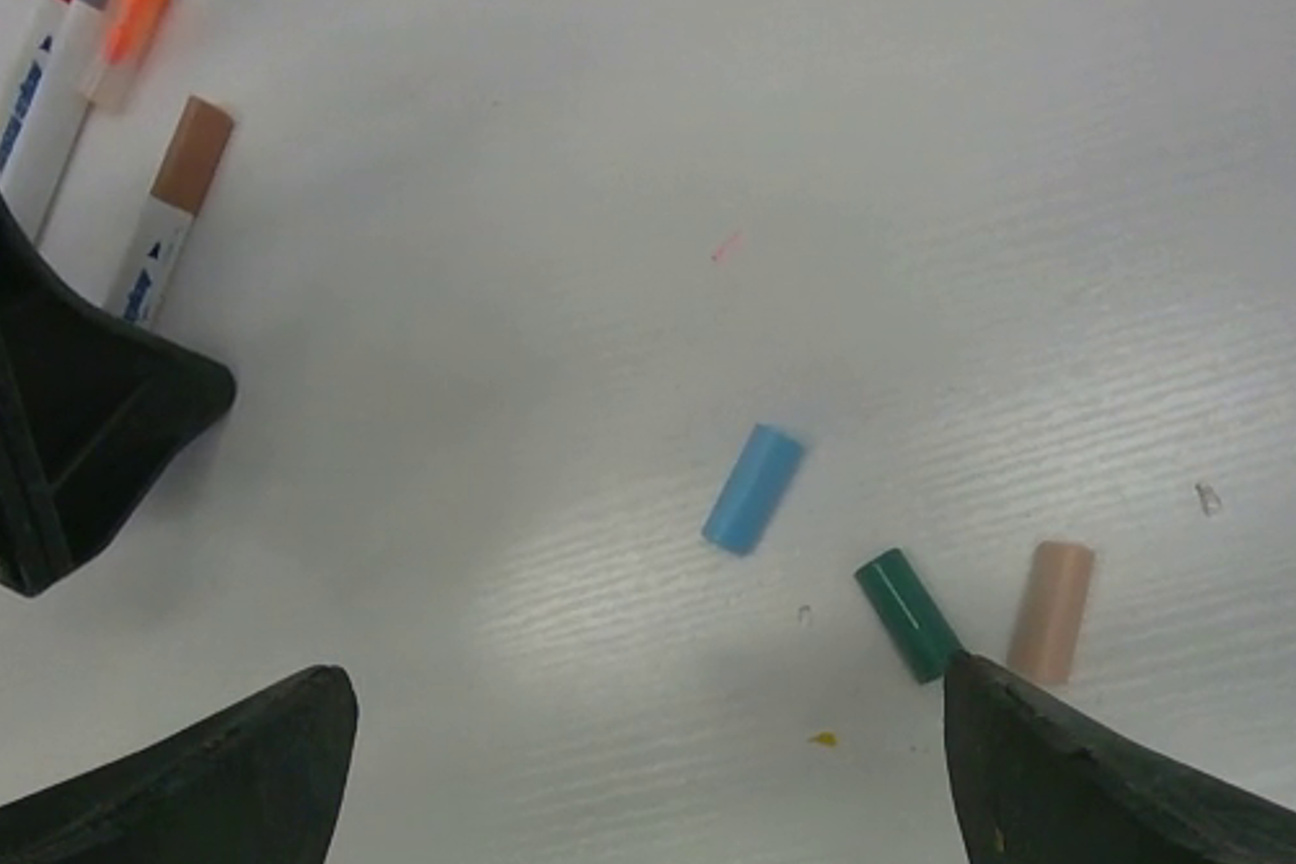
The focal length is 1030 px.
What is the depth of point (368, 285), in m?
0.275
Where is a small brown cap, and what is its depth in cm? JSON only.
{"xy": [184, 182], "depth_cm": 28.4}
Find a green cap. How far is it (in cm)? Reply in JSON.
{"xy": [901, 604], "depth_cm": 22.9}
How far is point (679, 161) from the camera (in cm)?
25.3
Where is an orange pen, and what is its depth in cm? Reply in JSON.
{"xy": [138, 1], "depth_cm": 28.8}
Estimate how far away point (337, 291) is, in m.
0.277
